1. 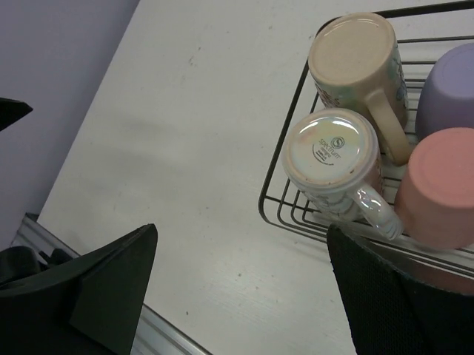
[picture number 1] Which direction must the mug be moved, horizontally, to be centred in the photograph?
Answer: Left
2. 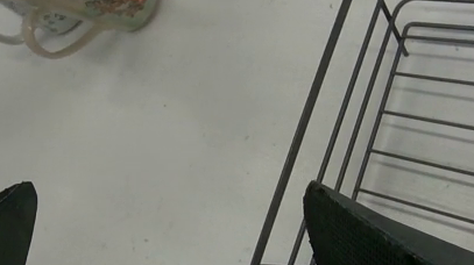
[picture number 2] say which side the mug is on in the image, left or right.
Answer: Left
